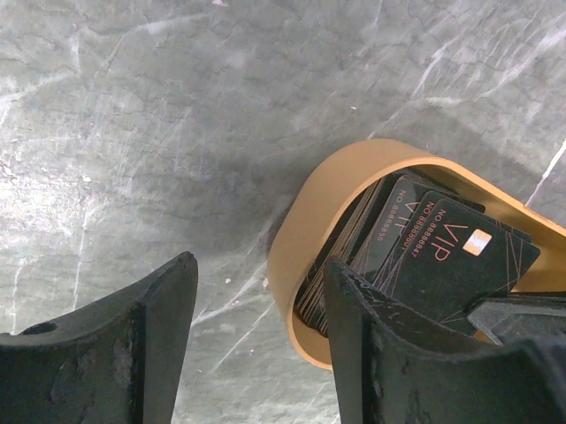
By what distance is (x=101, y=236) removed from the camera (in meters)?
0.159

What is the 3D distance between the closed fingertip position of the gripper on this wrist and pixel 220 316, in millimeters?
62

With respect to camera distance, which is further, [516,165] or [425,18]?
[516,165]

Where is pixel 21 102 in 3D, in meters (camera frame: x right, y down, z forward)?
(-0.092, -0.039, 0.132)

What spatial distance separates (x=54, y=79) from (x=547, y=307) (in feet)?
0.720

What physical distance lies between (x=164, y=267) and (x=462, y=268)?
13.1 cm

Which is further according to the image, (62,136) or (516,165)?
(516,165)

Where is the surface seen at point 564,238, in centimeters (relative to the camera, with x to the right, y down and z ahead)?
(14.1, 1.4, 19.2)

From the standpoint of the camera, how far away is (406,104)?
17.8cm

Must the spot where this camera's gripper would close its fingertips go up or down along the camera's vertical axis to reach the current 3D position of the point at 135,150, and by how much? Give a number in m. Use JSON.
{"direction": "up", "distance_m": 0.043}

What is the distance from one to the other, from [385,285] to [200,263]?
3.42 inches

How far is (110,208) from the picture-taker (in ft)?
0.511

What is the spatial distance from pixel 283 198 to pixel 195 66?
0.224 feet

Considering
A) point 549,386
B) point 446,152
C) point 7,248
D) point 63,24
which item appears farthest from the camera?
point 446,152

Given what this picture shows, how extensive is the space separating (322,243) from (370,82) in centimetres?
7.7

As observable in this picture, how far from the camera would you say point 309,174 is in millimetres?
177

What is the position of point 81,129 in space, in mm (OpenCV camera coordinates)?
(-75, -31, 141)

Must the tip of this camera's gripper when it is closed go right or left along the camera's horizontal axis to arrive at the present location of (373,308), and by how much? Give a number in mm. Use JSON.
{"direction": "right", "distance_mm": 31}

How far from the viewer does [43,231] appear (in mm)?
151

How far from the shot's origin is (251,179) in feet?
0.557

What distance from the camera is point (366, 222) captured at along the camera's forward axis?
167 mm

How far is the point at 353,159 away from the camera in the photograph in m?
0.161

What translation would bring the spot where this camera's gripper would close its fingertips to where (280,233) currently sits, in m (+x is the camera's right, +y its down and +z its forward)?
(0.008, -0.008, 0.026)

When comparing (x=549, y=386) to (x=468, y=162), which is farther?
(x=468, y=162)

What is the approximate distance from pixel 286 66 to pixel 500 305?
5.58 inches

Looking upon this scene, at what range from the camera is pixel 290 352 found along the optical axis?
8.62 inches

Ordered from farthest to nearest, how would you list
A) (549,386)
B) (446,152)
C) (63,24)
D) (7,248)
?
(446,152), (7,248), (63,24), (549,386)
